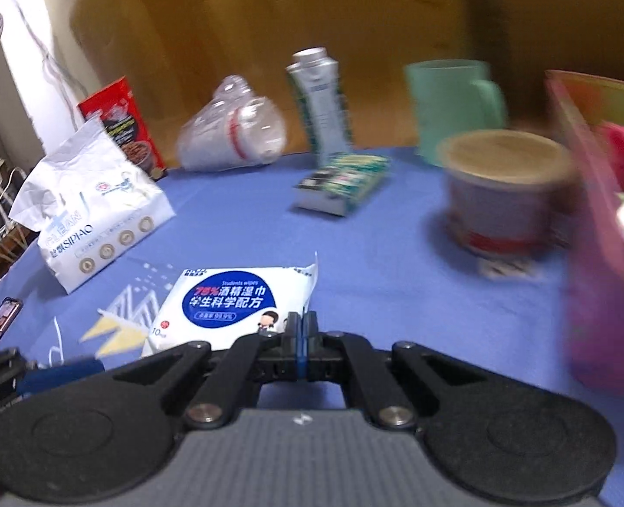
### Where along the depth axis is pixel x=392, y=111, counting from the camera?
Approximately 38.4 centimetres

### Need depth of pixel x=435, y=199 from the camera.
Approximately 22.4 centimetres

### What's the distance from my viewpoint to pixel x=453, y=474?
Approximately 4.1 centimetres

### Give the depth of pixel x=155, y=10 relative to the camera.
Approximately 38.1 centimetres

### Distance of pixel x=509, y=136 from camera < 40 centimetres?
Yes

